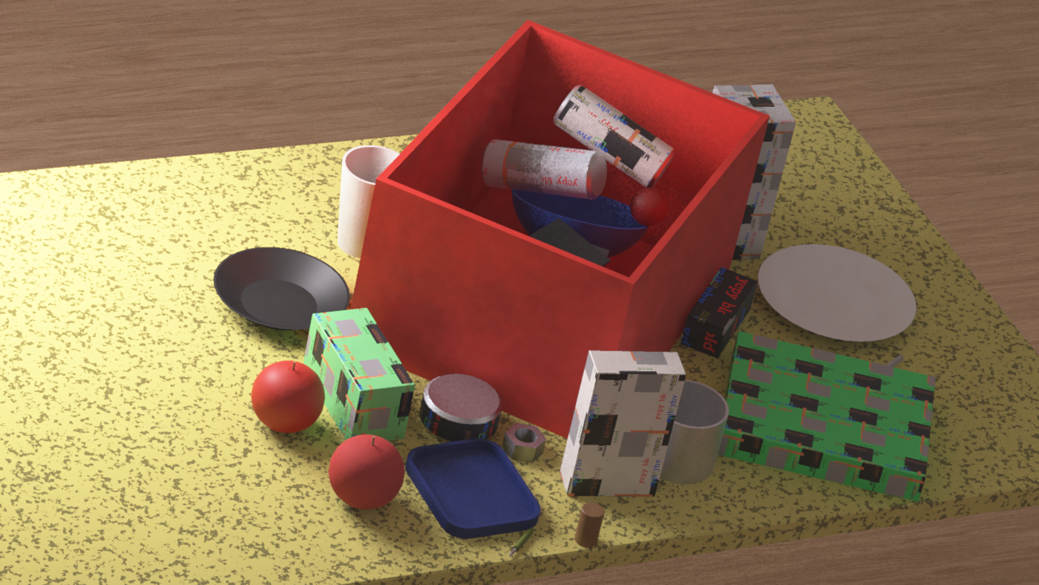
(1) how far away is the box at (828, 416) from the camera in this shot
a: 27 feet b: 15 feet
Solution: b
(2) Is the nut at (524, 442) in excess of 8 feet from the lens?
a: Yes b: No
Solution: a
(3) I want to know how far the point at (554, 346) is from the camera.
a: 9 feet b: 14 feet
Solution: b
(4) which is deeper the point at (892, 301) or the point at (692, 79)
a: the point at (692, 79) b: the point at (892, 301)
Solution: a
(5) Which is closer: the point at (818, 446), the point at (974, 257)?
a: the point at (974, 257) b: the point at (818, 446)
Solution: b
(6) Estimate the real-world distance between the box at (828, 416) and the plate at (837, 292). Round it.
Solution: 1 foot
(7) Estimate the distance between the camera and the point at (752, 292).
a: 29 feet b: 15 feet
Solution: b
